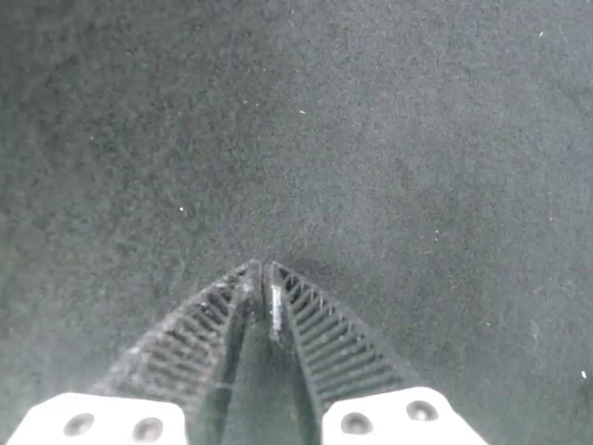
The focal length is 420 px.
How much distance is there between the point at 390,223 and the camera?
0.508 ft

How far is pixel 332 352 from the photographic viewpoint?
0.319 feet

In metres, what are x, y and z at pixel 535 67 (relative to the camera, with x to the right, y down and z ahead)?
(0.100, -0.061, 0.174)

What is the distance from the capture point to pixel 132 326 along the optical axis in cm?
12.9

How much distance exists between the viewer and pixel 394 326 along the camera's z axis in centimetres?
14.9

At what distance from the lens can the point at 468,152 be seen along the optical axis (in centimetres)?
16.4

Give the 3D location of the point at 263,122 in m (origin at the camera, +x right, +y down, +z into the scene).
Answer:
(-0.010, -0.033, 0.148)

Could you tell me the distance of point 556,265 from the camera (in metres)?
0.17

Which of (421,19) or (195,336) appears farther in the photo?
(421,19)

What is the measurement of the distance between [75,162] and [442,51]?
140 millimetres

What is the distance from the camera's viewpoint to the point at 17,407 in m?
0.12

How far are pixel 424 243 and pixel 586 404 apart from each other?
94 millimetres

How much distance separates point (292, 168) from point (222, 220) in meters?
0.03

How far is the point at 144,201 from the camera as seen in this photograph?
5.34 inches

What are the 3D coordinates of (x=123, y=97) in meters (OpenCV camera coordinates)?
(-0.055, -0.039, 0.139)

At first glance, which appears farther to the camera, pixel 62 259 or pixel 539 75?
pixel 539 75

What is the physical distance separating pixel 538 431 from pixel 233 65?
0.18 m

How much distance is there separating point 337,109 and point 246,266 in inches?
2.66

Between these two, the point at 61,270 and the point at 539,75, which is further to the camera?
the point at 539,75

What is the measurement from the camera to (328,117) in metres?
0.15

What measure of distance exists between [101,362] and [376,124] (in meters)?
0.12
